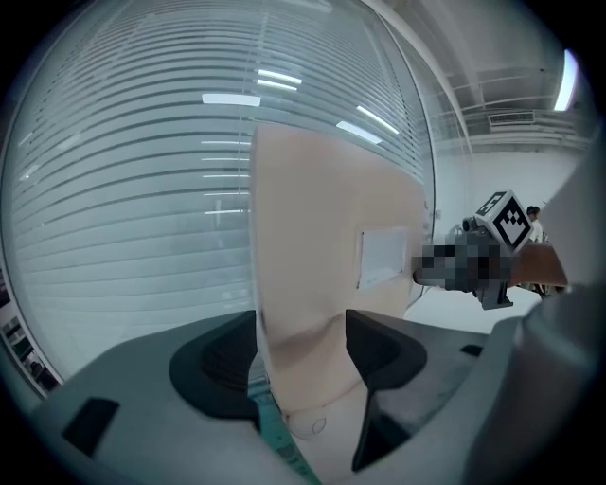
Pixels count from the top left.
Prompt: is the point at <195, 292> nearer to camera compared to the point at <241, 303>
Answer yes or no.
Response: yes

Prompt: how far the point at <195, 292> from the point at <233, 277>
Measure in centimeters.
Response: 4.7cm

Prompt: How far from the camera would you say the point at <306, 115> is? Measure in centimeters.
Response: 16.0cm

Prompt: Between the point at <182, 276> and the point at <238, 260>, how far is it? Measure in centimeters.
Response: 6.5cm

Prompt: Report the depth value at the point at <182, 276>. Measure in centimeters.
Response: 12.5cm

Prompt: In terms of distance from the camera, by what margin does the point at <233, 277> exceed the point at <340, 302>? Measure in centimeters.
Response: 5.2cm

